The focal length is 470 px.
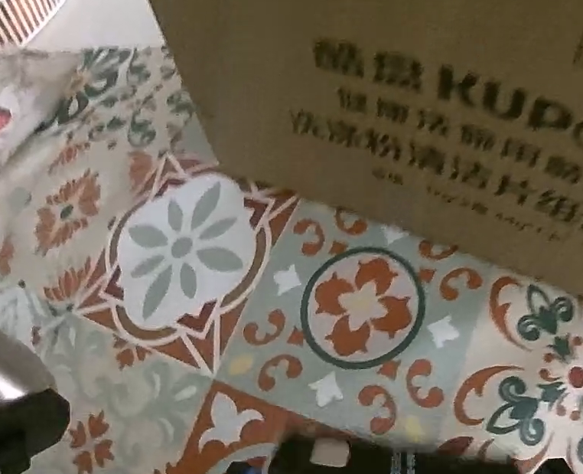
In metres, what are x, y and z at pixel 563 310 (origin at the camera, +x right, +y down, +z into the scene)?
(0.111, 0.027, 0.169)

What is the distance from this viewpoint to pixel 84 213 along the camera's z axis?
10.08 inches

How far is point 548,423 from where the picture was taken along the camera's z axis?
147 millimetres

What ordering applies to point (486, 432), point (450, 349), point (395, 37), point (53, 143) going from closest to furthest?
point (395, 37) → point (486, 432) → point (450, 349) → point (53, 143)

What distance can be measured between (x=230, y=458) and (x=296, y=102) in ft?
0.437

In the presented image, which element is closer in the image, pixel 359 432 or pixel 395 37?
pixel 395 37

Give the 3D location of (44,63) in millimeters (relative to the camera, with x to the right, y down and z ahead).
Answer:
(-184, -135, 297)

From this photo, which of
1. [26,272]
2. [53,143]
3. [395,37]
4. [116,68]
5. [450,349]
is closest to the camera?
[395,37]

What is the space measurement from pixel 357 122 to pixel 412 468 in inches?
4.32

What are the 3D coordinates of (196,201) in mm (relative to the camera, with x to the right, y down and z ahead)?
(-49, -19, 238)

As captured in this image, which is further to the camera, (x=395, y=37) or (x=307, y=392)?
(x=307, y=392)

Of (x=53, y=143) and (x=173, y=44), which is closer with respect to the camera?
(x=173, y=44)

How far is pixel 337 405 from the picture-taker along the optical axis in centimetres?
17.0

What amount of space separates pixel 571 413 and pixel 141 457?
0.581ft

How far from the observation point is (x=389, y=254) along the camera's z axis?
0.199 metres

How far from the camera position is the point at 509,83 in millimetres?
108

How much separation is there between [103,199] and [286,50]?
6.30 inches

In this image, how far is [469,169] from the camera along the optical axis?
145 mm

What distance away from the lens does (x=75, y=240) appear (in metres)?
0.245

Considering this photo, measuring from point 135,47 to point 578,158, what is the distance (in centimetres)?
33.3

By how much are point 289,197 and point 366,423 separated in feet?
0.365

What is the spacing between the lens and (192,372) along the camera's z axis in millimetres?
191

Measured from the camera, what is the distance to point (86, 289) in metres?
0.228
